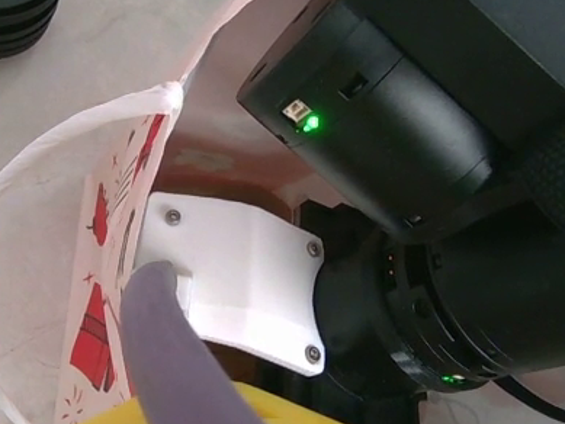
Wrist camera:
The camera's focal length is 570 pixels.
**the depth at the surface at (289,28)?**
0.139 meters

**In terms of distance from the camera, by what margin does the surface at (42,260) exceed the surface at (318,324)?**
0.112 meters

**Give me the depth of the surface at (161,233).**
0.195 meters

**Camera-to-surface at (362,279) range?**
0.188 meters

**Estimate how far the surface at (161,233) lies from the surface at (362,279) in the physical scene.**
0.069 meters

